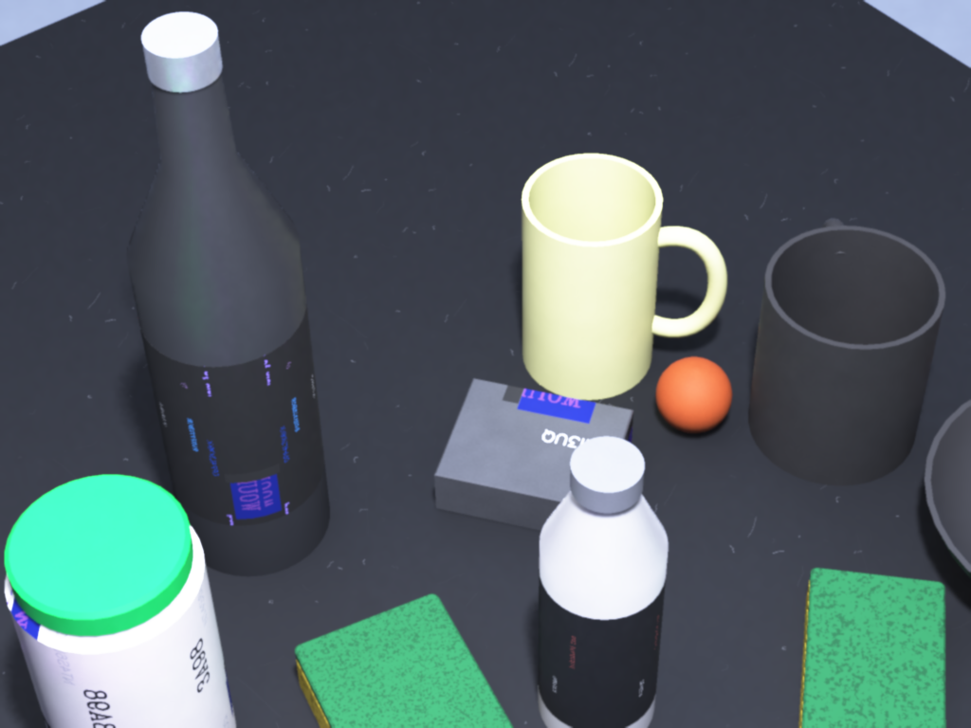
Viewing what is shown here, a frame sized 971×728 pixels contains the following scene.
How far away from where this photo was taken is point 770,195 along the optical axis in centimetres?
115.2

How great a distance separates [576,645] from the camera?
2.729 ft

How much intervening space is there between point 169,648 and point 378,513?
218 millimetres

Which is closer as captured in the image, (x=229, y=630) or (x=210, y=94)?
(x=210, y=94)

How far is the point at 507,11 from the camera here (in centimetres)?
128.4

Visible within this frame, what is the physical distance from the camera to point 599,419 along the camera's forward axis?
99.2 cm

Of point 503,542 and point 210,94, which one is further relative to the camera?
point 503,542

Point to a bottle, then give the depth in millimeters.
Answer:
(601, 594), 802 millimeters

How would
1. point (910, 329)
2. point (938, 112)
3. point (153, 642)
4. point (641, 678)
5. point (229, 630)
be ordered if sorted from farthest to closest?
point (938, 112) → point (910, 329) → point (229, 630) → point (641, 678) → point (153, 642)

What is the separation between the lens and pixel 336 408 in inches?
40.85

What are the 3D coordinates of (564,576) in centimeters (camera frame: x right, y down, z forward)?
(3.3, 8.9, 80.5)

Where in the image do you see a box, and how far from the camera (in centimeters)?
(518,451), 97.8 centimeters

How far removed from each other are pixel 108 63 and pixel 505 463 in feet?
1.474

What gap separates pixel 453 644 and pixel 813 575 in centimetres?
17.6

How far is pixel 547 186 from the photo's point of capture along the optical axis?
100.8 cm

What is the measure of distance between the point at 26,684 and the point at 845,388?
0.418 meters

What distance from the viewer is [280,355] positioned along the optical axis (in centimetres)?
86.3

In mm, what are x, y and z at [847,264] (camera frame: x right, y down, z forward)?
(187, -51, 998)

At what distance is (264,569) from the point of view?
0.956 metres
